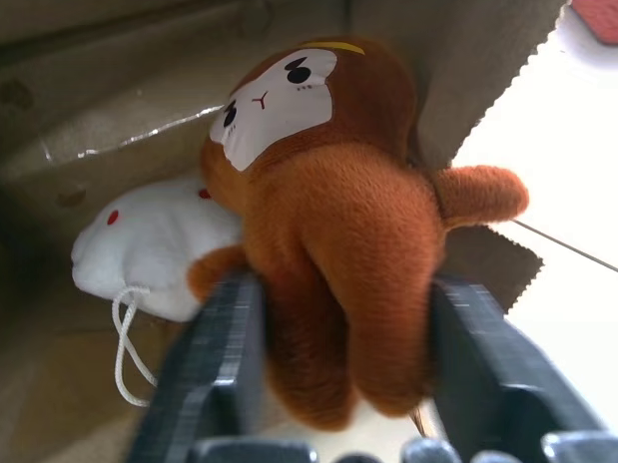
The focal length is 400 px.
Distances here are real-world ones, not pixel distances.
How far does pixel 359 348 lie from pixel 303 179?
0.039 m

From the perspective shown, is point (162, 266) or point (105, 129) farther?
point (105, 129)

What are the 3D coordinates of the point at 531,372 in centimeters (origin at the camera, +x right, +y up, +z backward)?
(3.5, -2.2, -6.1)

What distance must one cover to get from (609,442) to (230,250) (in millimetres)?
79

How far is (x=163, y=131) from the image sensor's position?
0.207m

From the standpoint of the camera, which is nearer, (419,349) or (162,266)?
(419,349)

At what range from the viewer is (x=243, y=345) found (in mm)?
65

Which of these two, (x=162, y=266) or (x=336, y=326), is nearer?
(x=336, y=326)

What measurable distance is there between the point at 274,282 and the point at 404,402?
3.8 cm

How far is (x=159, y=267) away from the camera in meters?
0.134

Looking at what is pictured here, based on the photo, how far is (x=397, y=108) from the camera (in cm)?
10.0

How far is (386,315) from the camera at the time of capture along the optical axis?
0.079 meters

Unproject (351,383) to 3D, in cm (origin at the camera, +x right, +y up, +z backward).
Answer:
(1.0, -3.5, -8.9)

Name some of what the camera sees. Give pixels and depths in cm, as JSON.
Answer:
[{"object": "white plush toy", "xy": [151, 242], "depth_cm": 13.8}, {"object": "brown monkey", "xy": [329, 192], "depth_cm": 8.5}]

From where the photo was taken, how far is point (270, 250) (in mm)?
91

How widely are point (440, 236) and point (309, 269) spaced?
30mm

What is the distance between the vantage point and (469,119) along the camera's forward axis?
9.7 centimetres

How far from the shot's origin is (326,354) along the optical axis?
0.292ft
